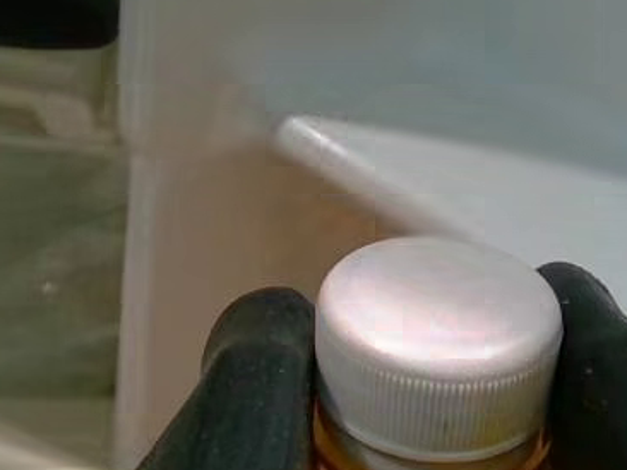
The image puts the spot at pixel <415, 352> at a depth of 6.8 centimeters.
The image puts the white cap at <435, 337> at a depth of 7.0 centimeters.
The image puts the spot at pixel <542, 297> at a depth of 7.6 centimeters.
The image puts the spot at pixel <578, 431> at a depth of 6.8 centimeters.
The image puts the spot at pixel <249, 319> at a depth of 8.1 centimeters.
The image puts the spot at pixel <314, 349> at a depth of 7.8 centimeters.
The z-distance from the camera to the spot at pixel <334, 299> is 7.7 centimeters.
